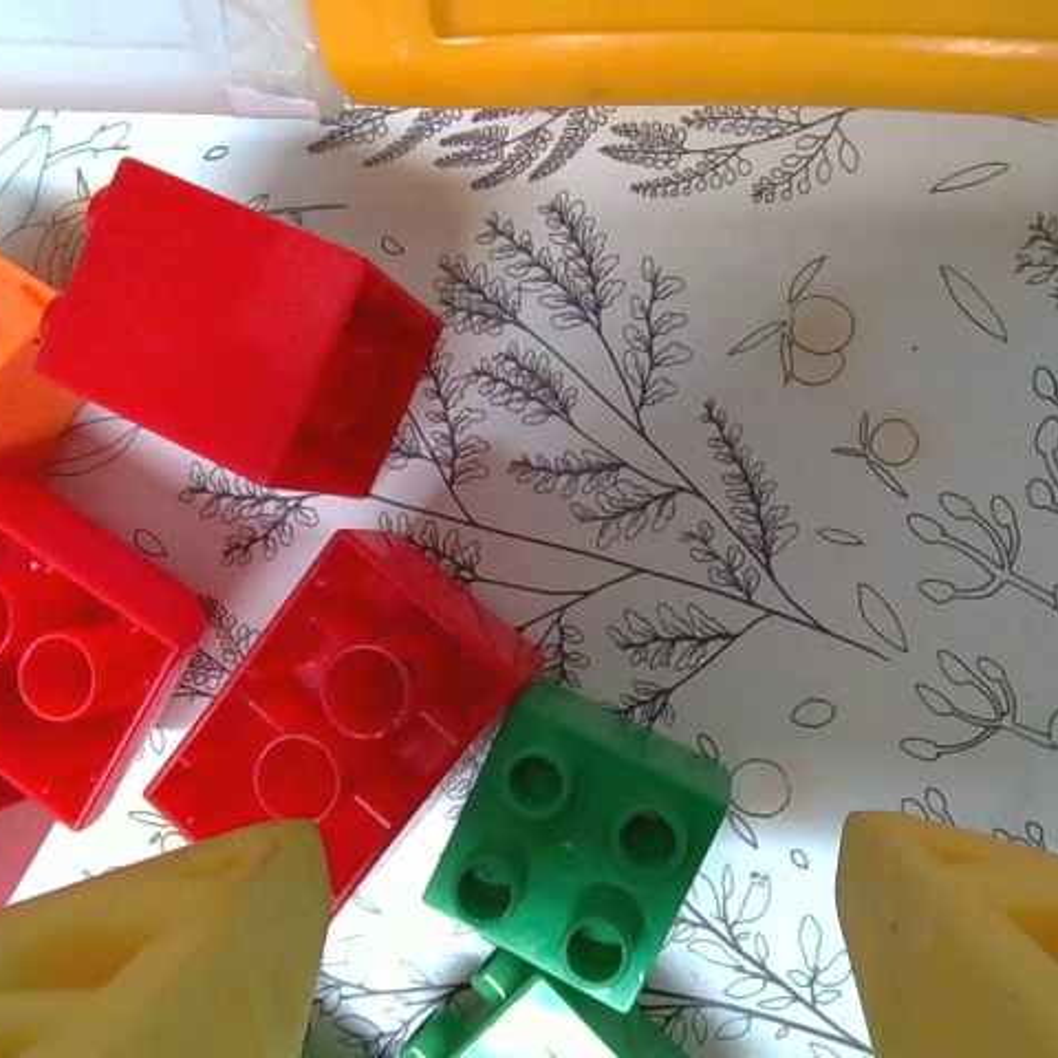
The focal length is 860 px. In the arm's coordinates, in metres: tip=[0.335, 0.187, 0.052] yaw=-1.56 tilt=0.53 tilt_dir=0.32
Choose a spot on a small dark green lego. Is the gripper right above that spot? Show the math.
Small dark green lego: at (594, 816)
Going straight down, the gripper lands at: (607, 810)
Error right in the picture ≈ -0.002 m
Error up in the picture ≈ -0.001 m
Picture right, in the arm's axes = (cos(yaw), sin(yaw)) = (cos(-1.56), sin(-1.56)) = (0.011, -1.000)
Picture up, in the arm's axes = (-sin(yaw), cos(yaw)) = (1.000, 0.011)
Move = error right × picture right + error up × picture up = -0.002 × (0.011, -1.000) + (-0.001) × (1.000, 0.011) = (-0.001, 0.002) m
Target = tip + move = (0.335, 0.187) + (-0.001, 0.002) = (0.334, 0.189) m
Length of the move = √((-0.001)² + 0.002²) = 0.002 m
Lined up (within 0.02 m)? 0.002 < 0.02, so yes
